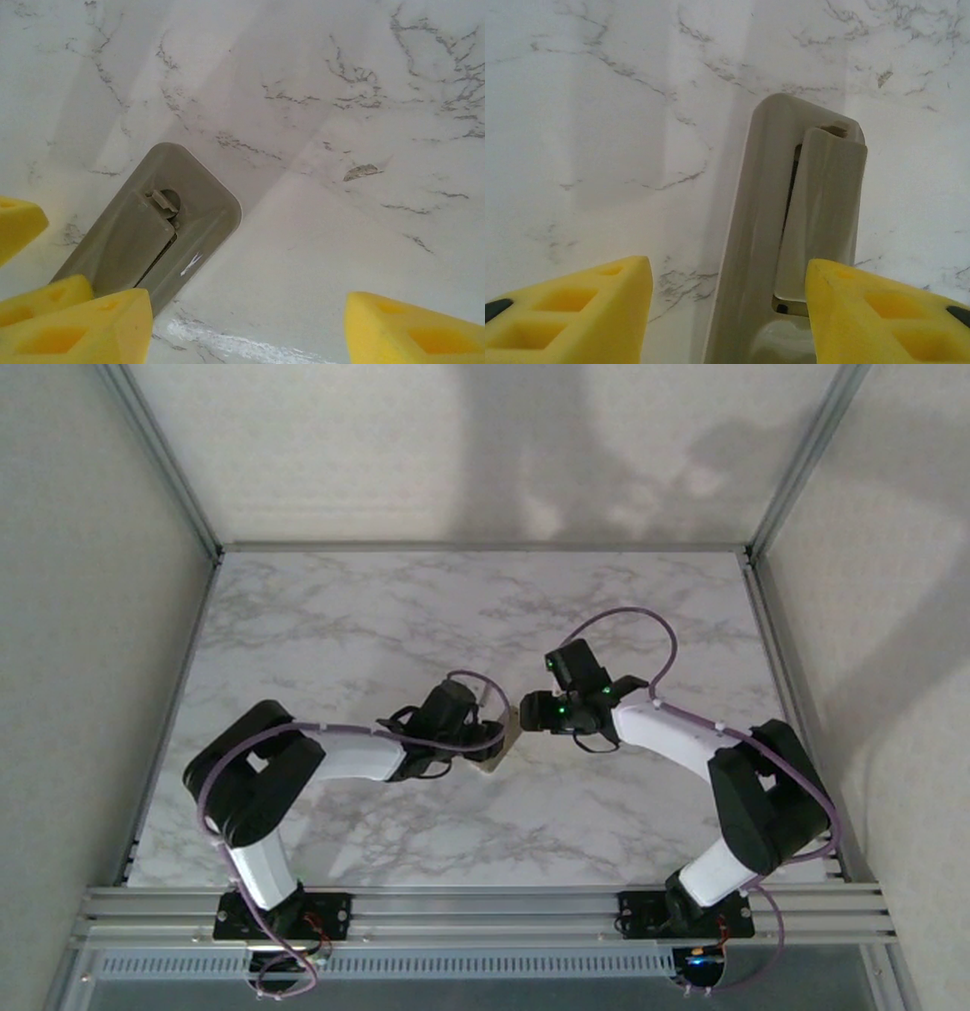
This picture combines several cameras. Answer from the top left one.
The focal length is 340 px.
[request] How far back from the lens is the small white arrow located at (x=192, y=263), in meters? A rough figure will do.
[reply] ~0.13 meters
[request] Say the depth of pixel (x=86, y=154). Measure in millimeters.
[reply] ~171 millimeters
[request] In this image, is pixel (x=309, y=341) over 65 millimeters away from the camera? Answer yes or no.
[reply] yes
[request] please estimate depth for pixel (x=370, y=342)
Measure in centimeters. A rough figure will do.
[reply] ~8 centimeters
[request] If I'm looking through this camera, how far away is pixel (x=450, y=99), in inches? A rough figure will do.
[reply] ~5 inches
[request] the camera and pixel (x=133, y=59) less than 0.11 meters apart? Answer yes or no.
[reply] no
